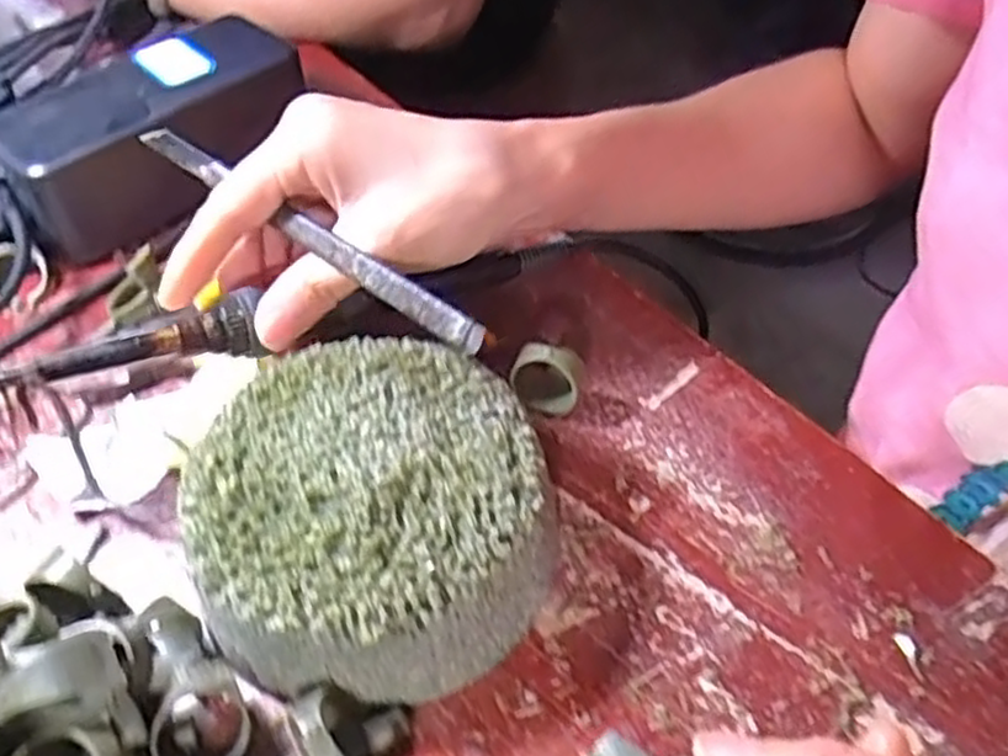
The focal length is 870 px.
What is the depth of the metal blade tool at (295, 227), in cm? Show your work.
Edges: (142, 134), (482, 346)
True span across the line of sight ≈ 13.2 cm
Apparent span = sqrt((482 - 142)^2 + (346 - 134)^2) = 401 px
Distance from the camera = focal length * true span / apparent span = 870 * 13.2 / 401 = 28.6 cm
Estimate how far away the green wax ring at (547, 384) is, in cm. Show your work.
Edges: (510, 370), (579, 391)
True span across the line of sight ≈ 2.5 cm
Apparent span = sqrt((579 - 510)^2 + (391 - 370)^2) = 72 px
Distance from the camera = focal length * true span / apparent span = 870 * 2.5 / 72 = 30.2 cm
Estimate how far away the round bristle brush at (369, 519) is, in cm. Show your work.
Edges: (177, 514), (556, 514)
True span across the line of sight ≈ 11.3 cm
Apparent span = 556 - 177 = 379 px
Distance from the camera = focal length * true span / apparent span = 870 * 11.3 / 379 = 25.9 cm
